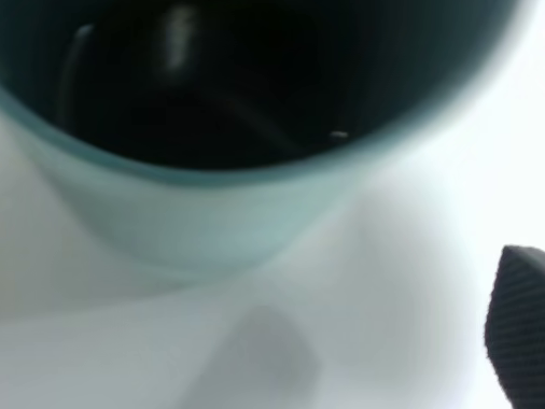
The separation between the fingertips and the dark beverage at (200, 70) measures 95 mm.
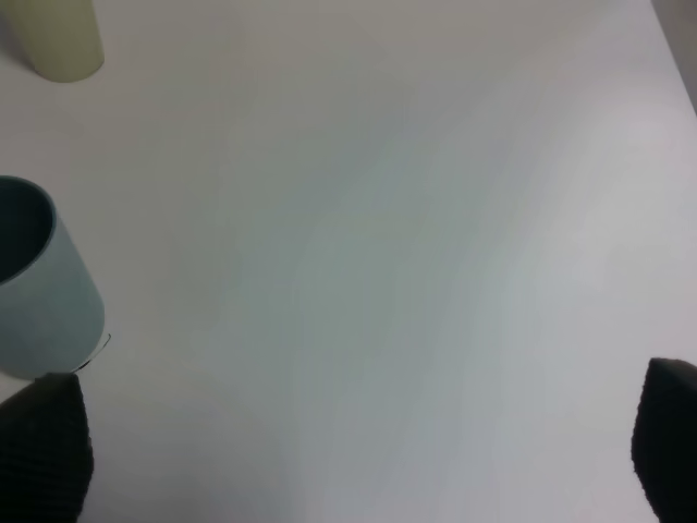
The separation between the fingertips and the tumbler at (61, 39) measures 373 mm.
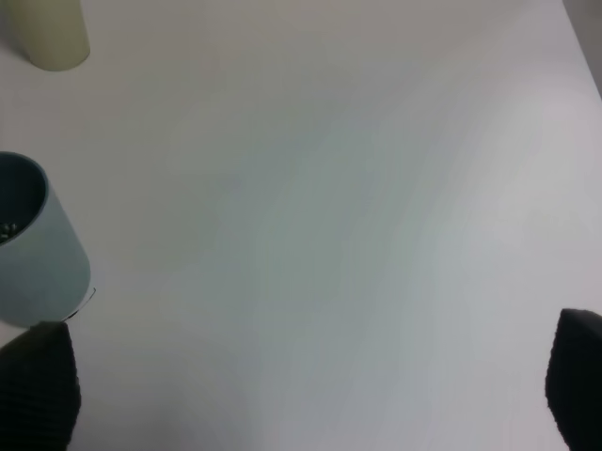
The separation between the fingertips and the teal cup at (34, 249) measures 177 mm.
